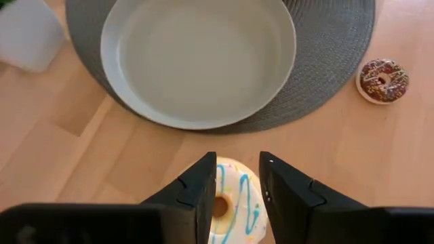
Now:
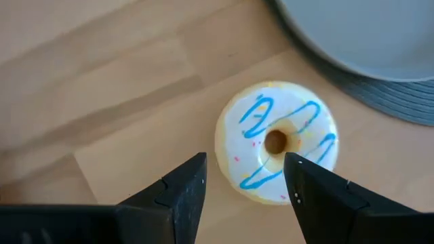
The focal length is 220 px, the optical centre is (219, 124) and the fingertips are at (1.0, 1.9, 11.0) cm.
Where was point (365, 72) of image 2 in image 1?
[251, 112]
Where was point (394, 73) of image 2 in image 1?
[266, 95]
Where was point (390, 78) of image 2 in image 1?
[266, 101]
